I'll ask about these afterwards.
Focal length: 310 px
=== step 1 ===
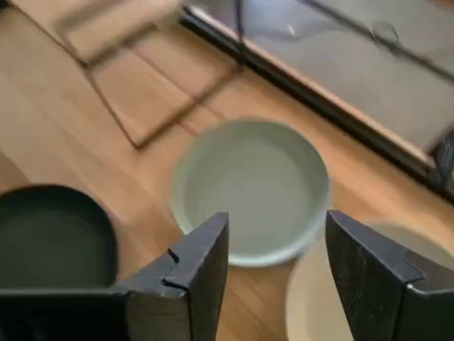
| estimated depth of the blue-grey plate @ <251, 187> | 37.3 centimeters. |
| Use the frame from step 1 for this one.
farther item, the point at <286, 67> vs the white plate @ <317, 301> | The point at <286, 67>. |
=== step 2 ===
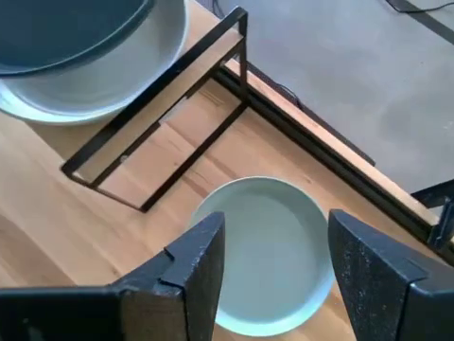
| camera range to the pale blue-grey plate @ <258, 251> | 38.7 centimeters. |
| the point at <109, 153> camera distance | 25.5 centimeters. |
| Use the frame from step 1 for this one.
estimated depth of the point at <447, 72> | 156.2 centimeters. |
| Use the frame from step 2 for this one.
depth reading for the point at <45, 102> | 26.4 centimeters. |
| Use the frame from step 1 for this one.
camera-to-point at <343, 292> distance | 8.8 centimeters. |
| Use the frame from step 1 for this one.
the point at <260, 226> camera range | 34.9 centimeters. |
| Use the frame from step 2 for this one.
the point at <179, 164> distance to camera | 42.4 centimeters. |
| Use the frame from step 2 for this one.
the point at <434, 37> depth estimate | 147.2 centimeters. |
